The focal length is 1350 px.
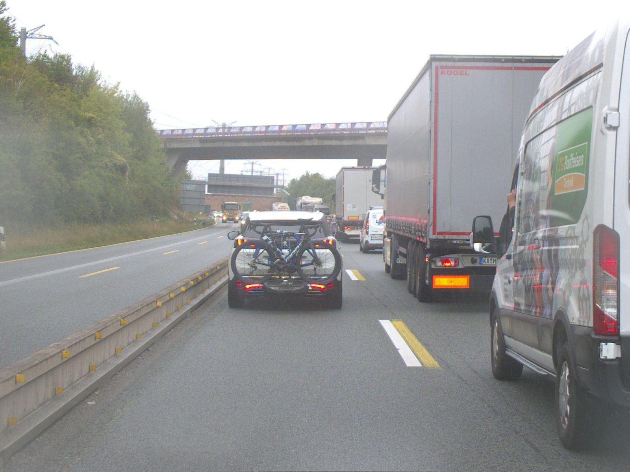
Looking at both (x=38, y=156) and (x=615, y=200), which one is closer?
(x=615, y=200)

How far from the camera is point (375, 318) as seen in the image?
2008 cm

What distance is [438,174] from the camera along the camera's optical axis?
2072 centimetres

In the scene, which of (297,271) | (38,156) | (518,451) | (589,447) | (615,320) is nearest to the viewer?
(615,320)

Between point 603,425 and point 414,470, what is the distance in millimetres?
1267

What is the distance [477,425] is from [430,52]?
11.3 meters

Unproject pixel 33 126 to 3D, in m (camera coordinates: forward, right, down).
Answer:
(69.06, -14.39, -5.58)

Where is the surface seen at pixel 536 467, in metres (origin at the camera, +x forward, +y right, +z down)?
(8.02, 1.32, 1.37)

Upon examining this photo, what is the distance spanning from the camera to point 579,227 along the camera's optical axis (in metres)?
8.30

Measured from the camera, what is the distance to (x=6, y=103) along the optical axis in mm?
67412

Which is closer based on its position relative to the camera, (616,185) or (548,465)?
(616,185)

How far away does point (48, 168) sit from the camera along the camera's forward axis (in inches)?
2492

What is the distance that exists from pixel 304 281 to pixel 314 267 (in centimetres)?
37

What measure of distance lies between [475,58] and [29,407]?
13.3 meters

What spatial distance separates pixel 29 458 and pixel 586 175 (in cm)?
387

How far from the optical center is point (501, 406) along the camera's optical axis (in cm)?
1090

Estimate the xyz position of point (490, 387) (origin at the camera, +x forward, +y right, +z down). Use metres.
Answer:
(12.20, 1.59, 1.36)

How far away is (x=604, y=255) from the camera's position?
25.4 feet

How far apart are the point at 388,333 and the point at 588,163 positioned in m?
9.28

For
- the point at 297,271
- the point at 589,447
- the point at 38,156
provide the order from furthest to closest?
the point at 38,156 → the point at 297,271 → the point at 589,447

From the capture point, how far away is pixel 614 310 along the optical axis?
760 cm

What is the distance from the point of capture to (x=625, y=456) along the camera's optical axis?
8087 mm

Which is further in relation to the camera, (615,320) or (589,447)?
(589,447)
